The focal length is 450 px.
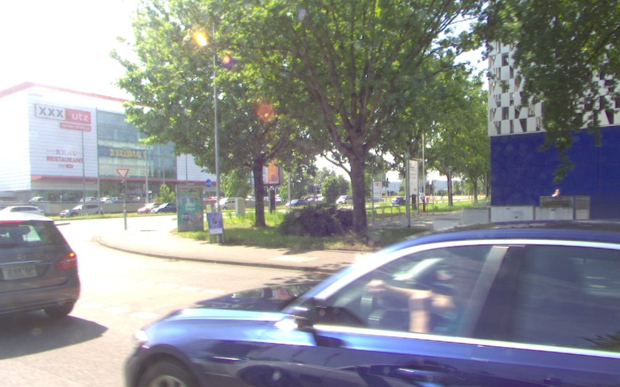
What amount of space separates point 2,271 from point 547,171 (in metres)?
25.4

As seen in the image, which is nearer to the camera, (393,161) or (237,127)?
(237,127)

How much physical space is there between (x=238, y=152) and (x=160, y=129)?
4.45 m

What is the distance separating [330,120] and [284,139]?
442 inches

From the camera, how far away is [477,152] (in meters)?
53.1

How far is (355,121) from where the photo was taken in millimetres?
15741

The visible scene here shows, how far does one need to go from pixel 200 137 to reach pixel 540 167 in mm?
20188

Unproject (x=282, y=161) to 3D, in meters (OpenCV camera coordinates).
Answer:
(-1.87, -2.12, 31.68)

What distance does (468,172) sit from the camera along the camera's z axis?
2494 inches

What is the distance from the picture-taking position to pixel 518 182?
2525 cm

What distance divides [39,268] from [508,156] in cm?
2490

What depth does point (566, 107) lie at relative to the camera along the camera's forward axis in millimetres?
12658

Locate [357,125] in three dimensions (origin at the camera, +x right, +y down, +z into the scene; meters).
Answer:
(1.71, -2.29, 15.72)

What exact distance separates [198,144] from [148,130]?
112 inches

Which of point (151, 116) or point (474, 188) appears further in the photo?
point (474, 188)

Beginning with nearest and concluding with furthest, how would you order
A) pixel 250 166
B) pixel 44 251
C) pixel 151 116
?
pixel 44 251
pixel 151 116
pixel 250 166

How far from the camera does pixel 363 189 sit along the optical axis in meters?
15.6

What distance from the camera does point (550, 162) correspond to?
24244 mm

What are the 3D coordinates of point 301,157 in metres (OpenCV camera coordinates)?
(-0.53, -2.33, 30.51)

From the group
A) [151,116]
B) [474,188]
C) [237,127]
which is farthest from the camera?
[474,188]

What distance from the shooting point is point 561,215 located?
11.1m

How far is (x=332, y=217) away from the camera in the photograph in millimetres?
20422

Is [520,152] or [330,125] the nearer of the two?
[330,125]
